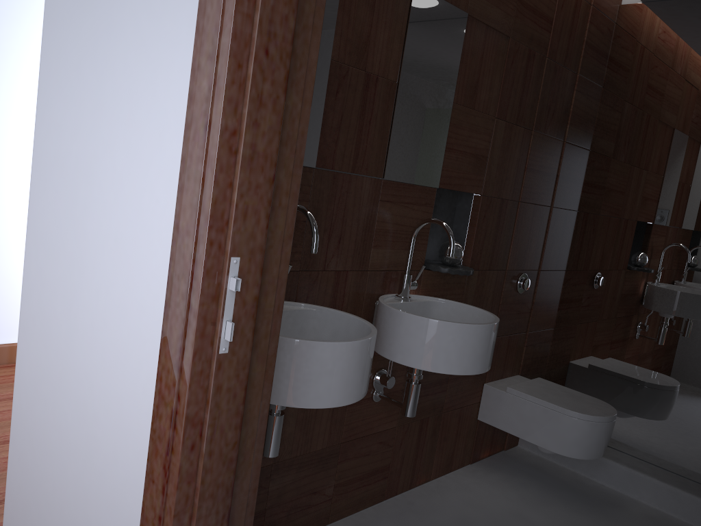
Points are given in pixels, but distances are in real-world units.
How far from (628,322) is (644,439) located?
57cm

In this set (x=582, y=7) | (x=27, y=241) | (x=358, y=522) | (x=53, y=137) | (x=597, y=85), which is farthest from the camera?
(x=597, y=85)

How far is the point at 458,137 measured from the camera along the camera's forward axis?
2317 millimetres

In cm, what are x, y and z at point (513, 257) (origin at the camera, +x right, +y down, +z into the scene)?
(75, -2, 280)

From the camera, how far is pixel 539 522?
248cm

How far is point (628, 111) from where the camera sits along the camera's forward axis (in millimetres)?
3011

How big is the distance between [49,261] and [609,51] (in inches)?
112

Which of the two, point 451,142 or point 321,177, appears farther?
point 451,142

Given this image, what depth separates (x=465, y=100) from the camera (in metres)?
2.30

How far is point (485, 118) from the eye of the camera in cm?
242

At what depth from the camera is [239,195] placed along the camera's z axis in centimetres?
81

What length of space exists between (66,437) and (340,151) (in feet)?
3.63

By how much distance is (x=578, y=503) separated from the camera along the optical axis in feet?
8.84

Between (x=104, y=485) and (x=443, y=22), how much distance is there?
1769mm

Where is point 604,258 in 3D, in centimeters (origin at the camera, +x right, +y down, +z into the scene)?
(129, -2, 308)

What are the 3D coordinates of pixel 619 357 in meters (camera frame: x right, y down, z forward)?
(1.34, 0.47, 3.03)

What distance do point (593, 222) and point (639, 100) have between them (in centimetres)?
63

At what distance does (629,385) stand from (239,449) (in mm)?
2591

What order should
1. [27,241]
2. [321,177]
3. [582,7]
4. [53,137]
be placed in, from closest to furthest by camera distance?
[53,137] < [27,241] < [321,177] < [582,7]

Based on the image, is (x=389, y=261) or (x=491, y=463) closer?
(x=389, y=261)

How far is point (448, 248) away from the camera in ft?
7.79

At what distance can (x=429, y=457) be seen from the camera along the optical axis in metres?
2.64

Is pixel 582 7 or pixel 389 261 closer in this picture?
pixel 389 261
